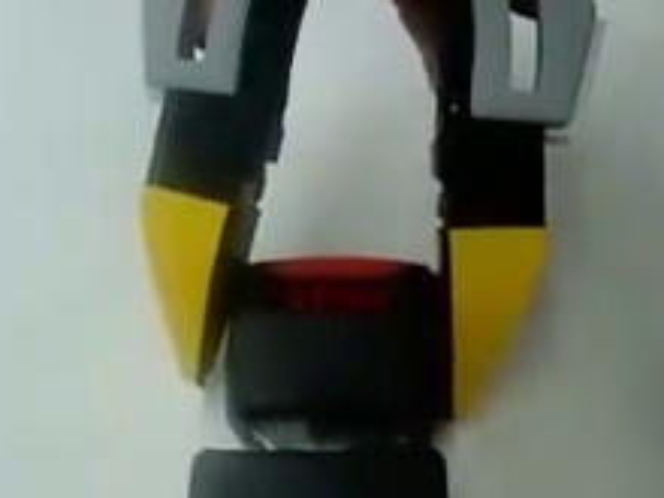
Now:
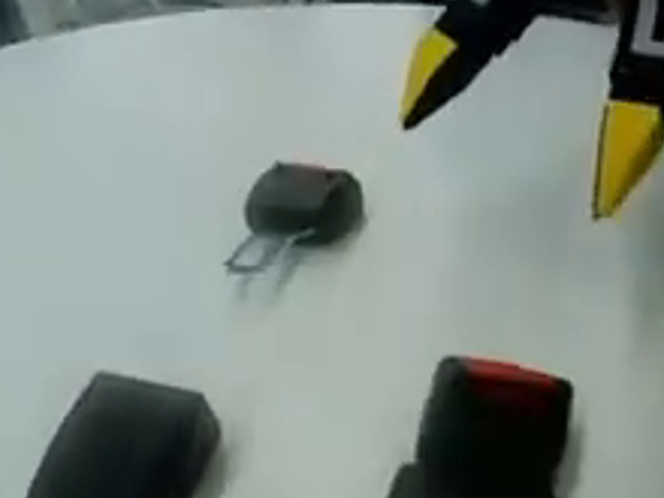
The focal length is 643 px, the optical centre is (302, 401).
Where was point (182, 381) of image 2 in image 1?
hidden
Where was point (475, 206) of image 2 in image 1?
hidden
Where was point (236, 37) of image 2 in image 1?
out of view
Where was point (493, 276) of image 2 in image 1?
[640, 177]
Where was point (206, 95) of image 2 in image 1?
out of view
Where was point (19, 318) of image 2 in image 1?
out of view
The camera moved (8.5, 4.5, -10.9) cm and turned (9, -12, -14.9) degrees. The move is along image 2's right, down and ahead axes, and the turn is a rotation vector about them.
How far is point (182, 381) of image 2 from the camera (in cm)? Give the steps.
Same point in image 1: hidden, so can't triangulate
Estimated depth ≈ 25.6 cm
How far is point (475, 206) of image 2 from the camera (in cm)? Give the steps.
Same point in image 1: hidden, so can't triangulate
Estimated depth ≈ 32.0 cm
